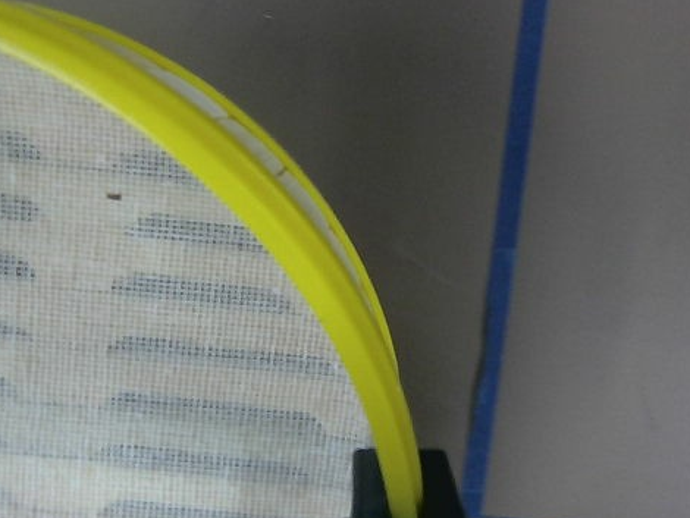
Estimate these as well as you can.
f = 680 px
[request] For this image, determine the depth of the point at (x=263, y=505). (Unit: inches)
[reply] 7.2 inches
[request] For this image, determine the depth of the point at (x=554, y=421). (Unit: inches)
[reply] 11.3 inches
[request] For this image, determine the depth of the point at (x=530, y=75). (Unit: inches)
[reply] 10.6 inches
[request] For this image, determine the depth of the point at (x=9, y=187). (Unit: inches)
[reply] 6.4 inches
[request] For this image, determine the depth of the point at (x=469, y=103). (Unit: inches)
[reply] 10.6 inches
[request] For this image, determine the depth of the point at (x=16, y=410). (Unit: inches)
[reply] 6.8 inches
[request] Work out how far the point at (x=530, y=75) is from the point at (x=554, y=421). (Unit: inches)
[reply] 5.7 inches
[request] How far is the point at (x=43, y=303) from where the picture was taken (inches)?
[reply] 6.6 inches
